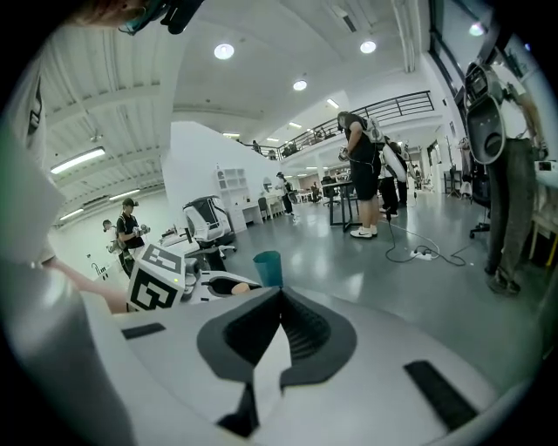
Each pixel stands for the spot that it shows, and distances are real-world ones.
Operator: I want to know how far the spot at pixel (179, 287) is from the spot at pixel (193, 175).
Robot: 3.85 metres
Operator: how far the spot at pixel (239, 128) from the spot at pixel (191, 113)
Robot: 3.20 metres
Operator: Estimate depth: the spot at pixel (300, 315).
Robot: 0.08 metres
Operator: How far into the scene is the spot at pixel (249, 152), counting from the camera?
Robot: 4.66 metres
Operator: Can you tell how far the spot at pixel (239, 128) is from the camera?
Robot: 7.28 metres
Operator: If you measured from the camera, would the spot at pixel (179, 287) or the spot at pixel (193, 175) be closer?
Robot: the spot at pixel (179, 287)
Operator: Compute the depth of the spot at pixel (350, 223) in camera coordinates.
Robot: 2.13 metres
